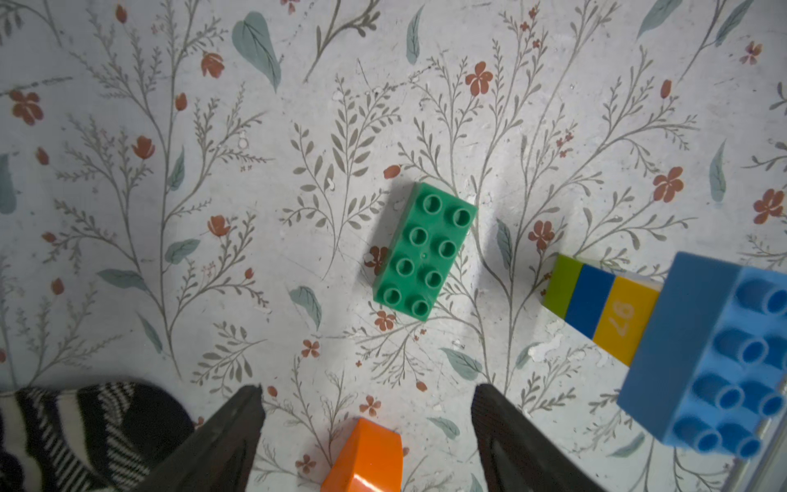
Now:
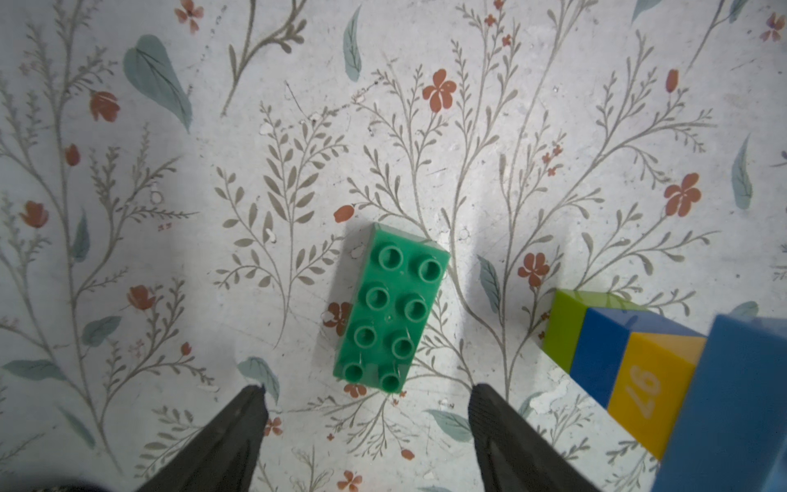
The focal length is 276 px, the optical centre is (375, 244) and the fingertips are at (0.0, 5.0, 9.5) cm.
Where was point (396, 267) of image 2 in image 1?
[436, 212]
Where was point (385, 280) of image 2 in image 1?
[425, 223]
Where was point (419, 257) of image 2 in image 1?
[453, 207]
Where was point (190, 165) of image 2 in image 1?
[274, 119]
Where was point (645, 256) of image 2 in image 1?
[634, 233]
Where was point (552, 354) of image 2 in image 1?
[551, 307]
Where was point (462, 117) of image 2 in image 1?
[495, 101]
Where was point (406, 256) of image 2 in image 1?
[444, 204]
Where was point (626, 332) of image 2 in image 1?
[612, 277]
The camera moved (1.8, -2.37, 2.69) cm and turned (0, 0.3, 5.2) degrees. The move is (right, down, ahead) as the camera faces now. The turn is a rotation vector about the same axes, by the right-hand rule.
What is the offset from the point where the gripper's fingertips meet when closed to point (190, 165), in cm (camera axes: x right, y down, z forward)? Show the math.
Match in image 1: (274, 119)
Lens distortion: small
Corrected for the turn = (274, 119) rotated by (0, -0.3, -5.2) degrees = (261, 128)
Parallax in x = 261 - 190 = 71 px
Pixels from centre = 261 - 375 = -114 px
Depth = (focal length * move right - pixels from centre * move ahead) / parallax = (276 * 1.8 - (-114) * 2.69) / 71 = (496.8 - (-306.66)) / 71 = 803.46 / 71 = 11.3 cm
Right of the camera ≈ -7.5 cm
Down from the camera ≈ -3.0 cm
From the fingertips = (right, down, depth) - fingertips = (-7.5, -3.0, 11.3) - (0.0, 5.0, 9.5) = (-7.5, -8.0, 1.8) cm
Between the fingers? no
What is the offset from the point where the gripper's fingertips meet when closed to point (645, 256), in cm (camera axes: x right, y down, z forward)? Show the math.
Match in image 1: (634, 233)
Lens distortion: small
Corrected for the turn = (634, 233) rotated by (0, -0.3, -5.2) degrees = (629, 210)
Parallax in y = 210 - 256 = -46 px
Pixels from centre = 210 - 244 = -34 px
Depth = (focal length * move down - pixels from centre * move ahead) / parallax = (276 * (-2.37) - (-34) * 2.69) / (-46) = (-654.12 - (-91.46)) / (-46) = -562.66 / (-46) = 12.2 cm
Right of the camera ≈ 12.1 cm
Down from the camera ≈ 0.5 cm
From the fingertips = (right, down, depth) - fingertips = (12.1, 0.5, 12.2) - (0.0, 5.0, 9.5) = (12.1, -4.5, 2.7) cm
Between the fingers? no
